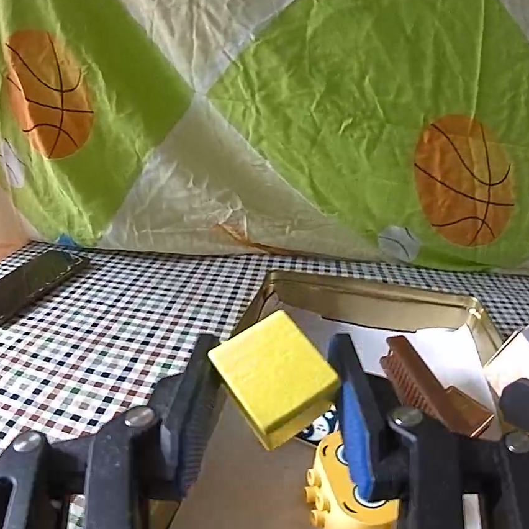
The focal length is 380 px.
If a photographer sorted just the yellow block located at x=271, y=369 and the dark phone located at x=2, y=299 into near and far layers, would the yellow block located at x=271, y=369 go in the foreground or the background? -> the foreground
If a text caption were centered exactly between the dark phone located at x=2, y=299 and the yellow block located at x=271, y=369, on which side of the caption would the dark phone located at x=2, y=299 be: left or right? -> left
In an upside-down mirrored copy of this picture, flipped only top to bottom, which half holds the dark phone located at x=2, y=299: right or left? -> left
